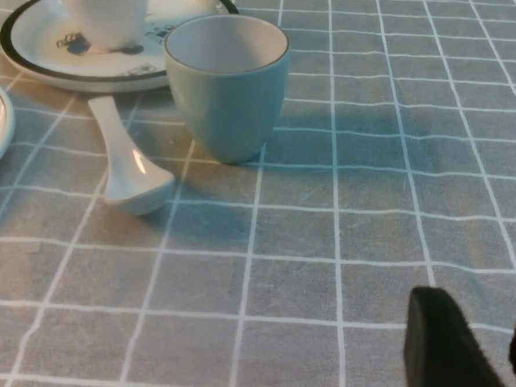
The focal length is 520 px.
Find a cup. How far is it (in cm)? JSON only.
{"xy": [227, 50], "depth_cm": 33.9}
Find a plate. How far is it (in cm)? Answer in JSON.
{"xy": [47, 48], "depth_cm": 42.8}
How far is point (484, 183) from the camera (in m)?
0.342
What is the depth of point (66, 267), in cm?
27.7
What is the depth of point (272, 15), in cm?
50.9
